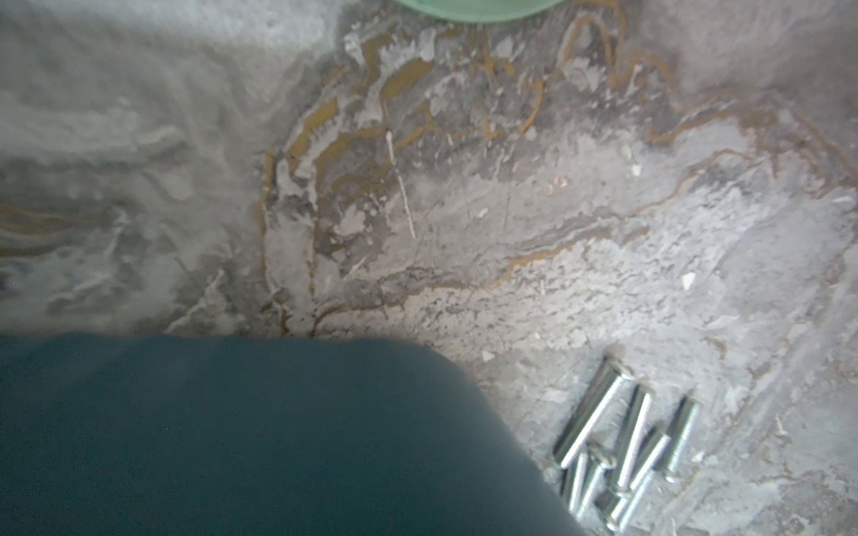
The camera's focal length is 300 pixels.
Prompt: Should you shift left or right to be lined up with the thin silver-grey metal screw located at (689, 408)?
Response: right

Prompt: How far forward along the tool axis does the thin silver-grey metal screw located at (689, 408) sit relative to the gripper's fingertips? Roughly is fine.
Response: 2 cm

